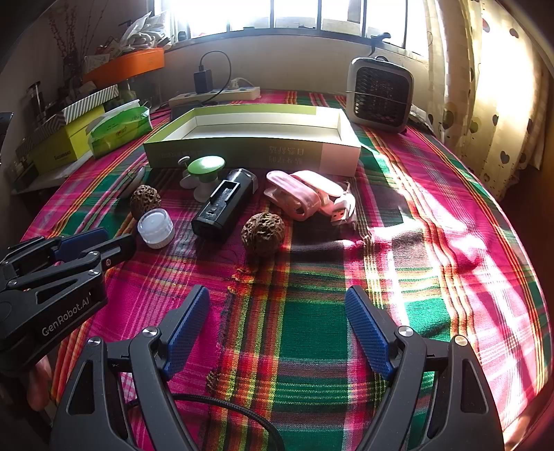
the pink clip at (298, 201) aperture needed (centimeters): 2.6
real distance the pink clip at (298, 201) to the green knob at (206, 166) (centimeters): 8.3
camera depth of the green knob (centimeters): 16.6
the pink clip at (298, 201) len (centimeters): 4.7
